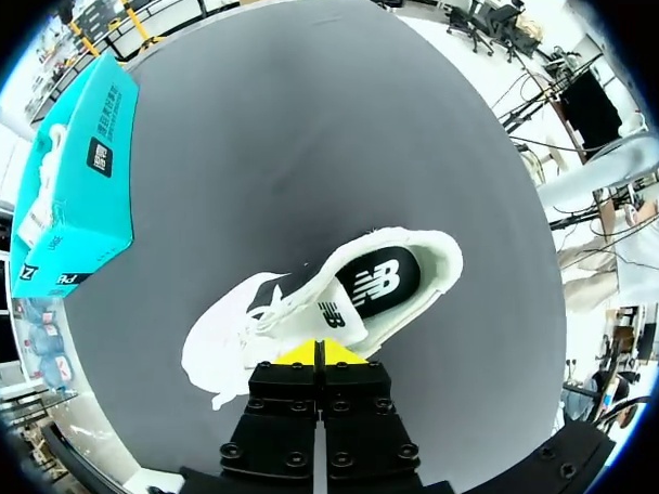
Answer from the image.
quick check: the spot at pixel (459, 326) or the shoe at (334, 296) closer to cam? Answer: the shoe at (334, 296)
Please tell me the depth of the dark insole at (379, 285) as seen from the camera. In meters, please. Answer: 0.217 m
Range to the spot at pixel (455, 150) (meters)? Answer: 0.294 m
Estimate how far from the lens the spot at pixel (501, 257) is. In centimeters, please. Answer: 27.5 cm
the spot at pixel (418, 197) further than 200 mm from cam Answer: yes
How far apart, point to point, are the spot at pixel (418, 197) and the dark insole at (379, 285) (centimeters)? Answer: 13.5 cm
